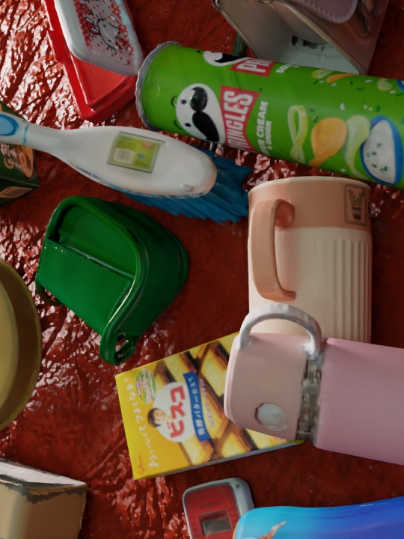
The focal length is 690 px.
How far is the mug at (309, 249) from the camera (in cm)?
45.6
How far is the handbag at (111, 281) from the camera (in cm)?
60.1
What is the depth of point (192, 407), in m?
0.52
